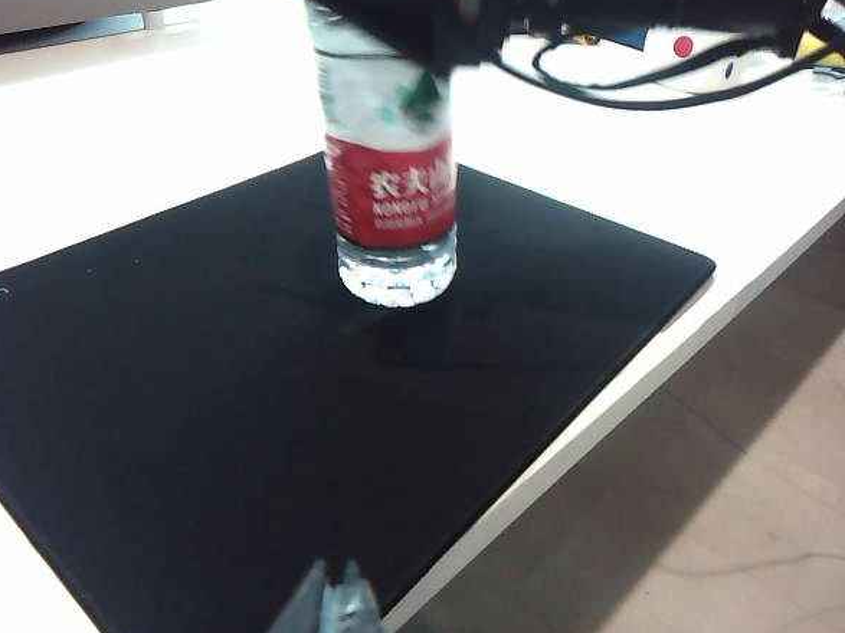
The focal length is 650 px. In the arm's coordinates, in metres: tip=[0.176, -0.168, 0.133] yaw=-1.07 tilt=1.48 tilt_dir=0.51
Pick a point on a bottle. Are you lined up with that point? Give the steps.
Bottle: at (392, 173)
Where the gripper would land if lowered vertically: below the image
Gap right in the image ~ 0.004 m
Gap up in the image ~ 0.215 m
Image right, in the arm's axes = (cos(yaw), sin(yaw)) = (cos(-1.07), sin(-1.07)) = (0.480, -0.877)
Image up, in the arm's axes = (-sin(yaw), cos(yaw)) = (0.877, 0.480)
Move = gap right * image right + gap up * image up = 0.004 * (0.480, -0.877) + 0.215 * (0.877, 0.480) = (0.190, 0.100) m
New position = tip + move = (0.176, -0.168) + (0.190, 0.100) = (0.366, -0.068) m
Distance to move = sqrt(0.190**2 + 0.100**2) = 0.215 m
Lined up (within 0.02 m)? 0.215 >= 0.02, so no
